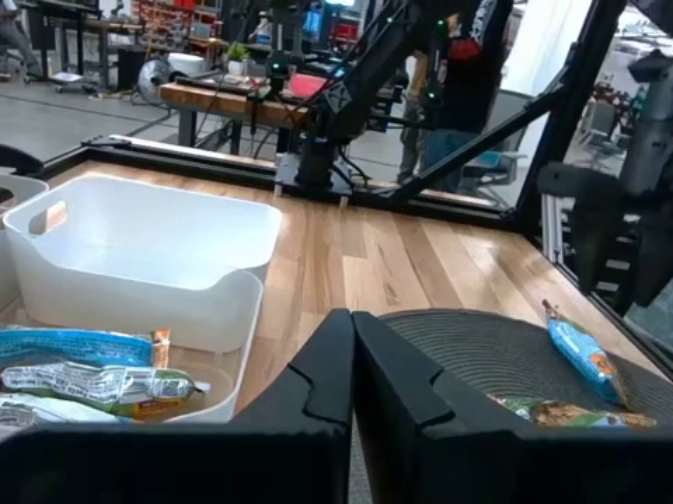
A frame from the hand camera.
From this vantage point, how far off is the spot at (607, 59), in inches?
24.0 in.
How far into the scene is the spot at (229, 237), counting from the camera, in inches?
17.5 in.
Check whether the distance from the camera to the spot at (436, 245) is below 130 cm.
Yes.
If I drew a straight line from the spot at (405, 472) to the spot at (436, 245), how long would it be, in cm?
57.9 cm.
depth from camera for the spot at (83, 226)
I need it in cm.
42.1 cm.
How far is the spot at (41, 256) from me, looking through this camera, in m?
0.310 m.
